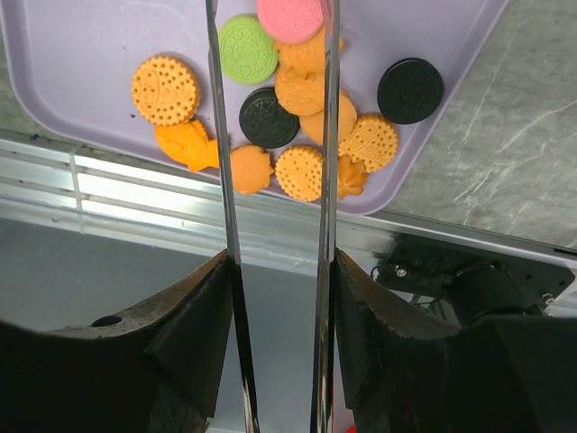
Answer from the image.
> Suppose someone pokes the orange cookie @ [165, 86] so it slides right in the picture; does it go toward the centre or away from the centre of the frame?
toward the centre
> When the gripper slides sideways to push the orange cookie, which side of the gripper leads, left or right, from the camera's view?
left
